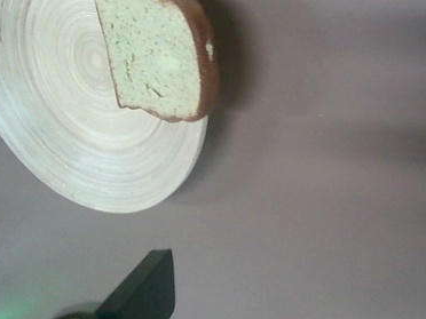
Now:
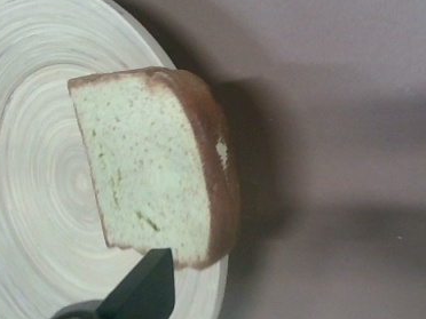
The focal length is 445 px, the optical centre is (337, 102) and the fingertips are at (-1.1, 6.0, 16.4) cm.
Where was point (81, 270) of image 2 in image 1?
[95, 124]
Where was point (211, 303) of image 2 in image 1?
[194, 146]
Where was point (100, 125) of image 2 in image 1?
[118, 21]
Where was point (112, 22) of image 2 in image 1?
out of view
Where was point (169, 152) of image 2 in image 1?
[174, 46]
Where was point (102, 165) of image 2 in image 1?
[118, 49]
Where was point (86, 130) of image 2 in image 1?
[105, 23]
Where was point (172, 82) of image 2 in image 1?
[178, 1]
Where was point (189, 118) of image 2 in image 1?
[189, 26]
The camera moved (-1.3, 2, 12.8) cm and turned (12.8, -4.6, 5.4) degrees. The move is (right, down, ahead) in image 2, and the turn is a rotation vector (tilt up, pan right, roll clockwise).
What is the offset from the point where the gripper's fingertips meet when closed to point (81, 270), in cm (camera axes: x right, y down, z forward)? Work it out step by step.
Match in image 1: (95, 124)
Lens distortion: small
With the camera's turn undone = (95, 124) rotated by (-12.8, 4.6, -5.4) degrees = (138, 245)
Shift in x = 138 - 81 = 57 px
Pixels from centre = 138 - 337 = -199 px
Depth = (focal length * move right - pixels from centre * move ahead) / shift = (445 * (-1.3) - (-199) * 12.8) / 57 = (-578.5 - (-2547.2)) / 57 = 1968.7 / 57 = 34.5 cm
Right of the camera ~ -20.0 cm
Down from the camera ~ 13.3 cm
From the fingertips = (right, down, depth) - fingertips = (-20.0, 13.3, 34.5) - (-1.1, 6.0, 16.4) = (-18.9, 7.3, 18.1) cm
Between the fingers? no
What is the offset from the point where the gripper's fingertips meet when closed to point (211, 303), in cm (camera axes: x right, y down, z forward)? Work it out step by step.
Match in image 1: (194, 146)
Lens distortion: small
With the camera's turn undone = (194, 146) rotated by (-12.8, 4.6, -5.4) degrees = (236, 260)
Shift in y = 260 - 303 = -43 px
Pixels from centre = 260 - 102 = 158 px
Depth = (focal length * move down - pixels from centre * move ahead) / shift = (445 * 2 - 158 * 12.8) / (-43) = (890 - 2022.4) / (-43) = -1132.4 / (-43) = 26.3 cm
Right of the camera = (x - centre x) * depth / focal length = (211 - 337) * 26.3 / 445 = -7.4 cm
Down from the camera = (y - centre y) * depth / focal length = (303 - 102) * 26.3 / 445 = 11.9 cm
From the fingertips = (right, down, depth) - fingertips = (-7.4, 11.9, 26.3) - (-1.1, 6.0, 16.4) = (-6.3, 5.9, 9.9) cm
Between the fingers? no
